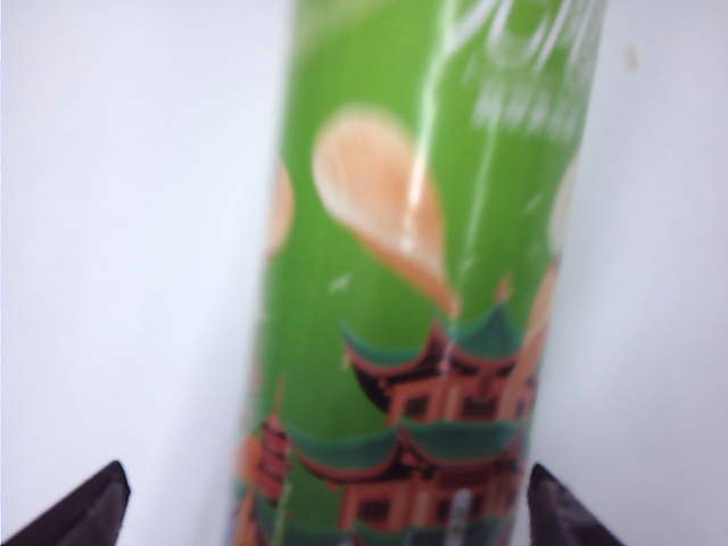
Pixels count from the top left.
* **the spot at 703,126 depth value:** 141mm.
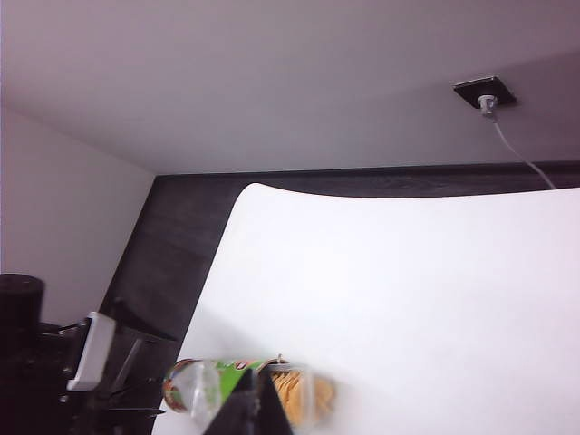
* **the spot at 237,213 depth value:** 722mm.
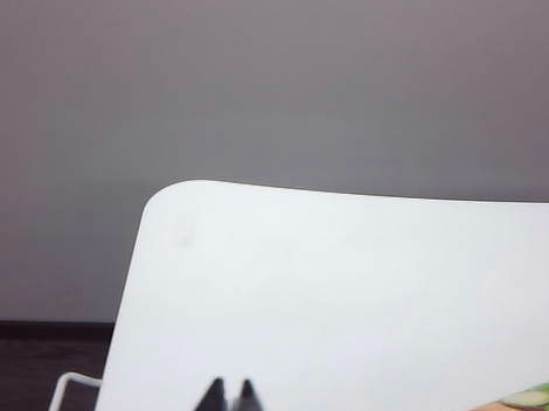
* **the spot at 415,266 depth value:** 430mm.
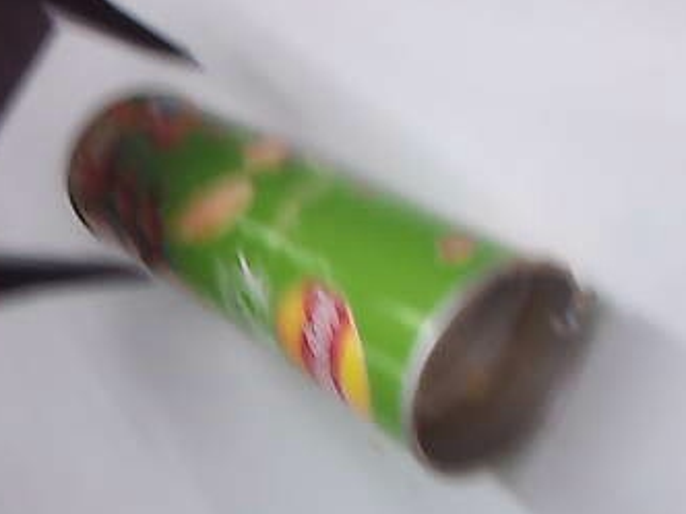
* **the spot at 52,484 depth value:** 435mm.
